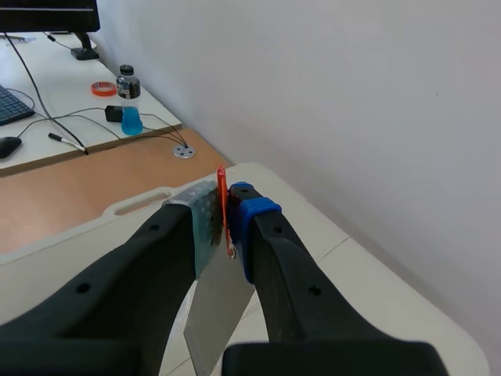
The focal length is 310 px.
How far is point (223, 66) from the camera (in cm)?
88.1
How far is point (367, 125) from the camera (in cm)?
62.0
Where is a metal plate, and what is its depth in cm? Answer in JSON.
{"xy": [182, 152], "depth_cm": 101.6}
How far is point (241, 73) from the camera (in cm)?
83.5
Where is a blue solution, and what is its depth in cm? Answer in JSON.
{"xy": [131, 121], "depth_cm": 101.5}
